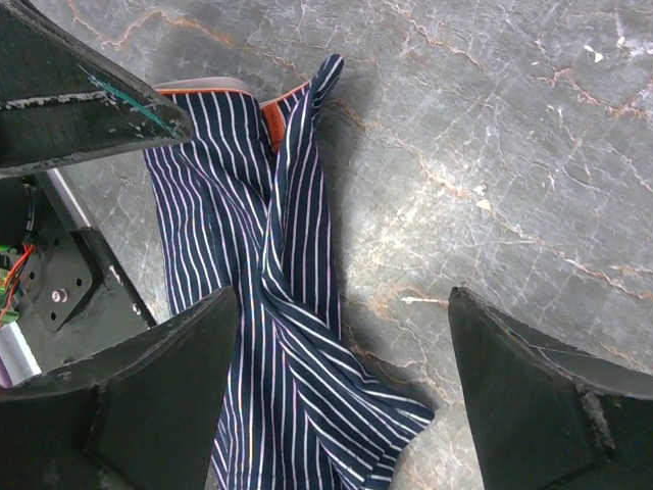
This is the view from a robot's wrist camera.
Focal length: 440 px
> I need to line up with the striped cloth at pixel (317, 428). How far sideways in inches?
Left 0.5 in.
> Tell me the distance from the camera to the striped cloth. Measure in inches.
~8.6 in.
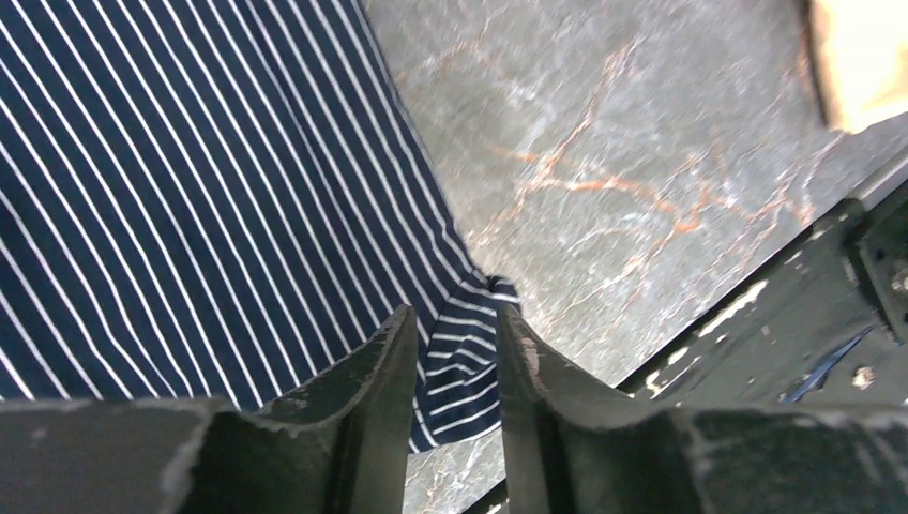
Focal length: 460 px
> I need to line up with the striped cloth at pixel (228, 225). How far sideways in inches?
Left 3.0 in.
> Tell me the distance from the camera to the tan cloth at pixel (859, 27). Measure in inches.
~8.4 in.
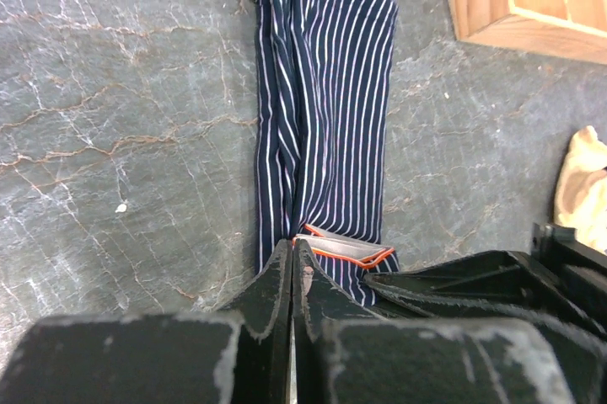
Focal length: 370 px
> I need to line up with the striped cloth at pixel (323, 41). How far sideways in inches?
Right 0.8 in.
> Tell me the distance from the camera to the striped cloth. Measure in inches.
~9.2 in.
